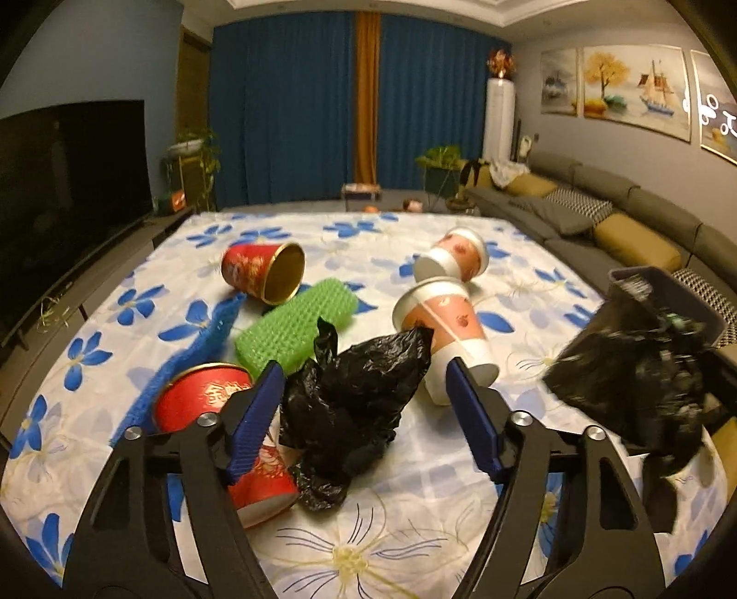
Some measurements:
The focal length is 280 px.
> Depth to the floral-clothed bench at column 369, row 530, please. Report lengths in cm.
11.5 centimetres.
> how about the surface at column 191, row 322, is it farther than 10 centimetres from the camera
Yes.
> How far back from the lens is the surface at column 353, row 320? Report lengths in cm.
27.9 centimetres.
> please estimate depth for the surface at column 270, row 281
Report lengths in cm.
29.6 centimetres.
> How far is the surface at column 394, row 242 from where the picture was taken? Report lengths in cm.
45.9 centimetres.
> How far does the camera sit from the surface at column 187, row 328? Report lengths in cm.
25.6 centimetres.
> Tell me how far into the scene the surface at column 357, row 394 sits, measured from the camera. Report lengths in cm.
12.2 centimetres.
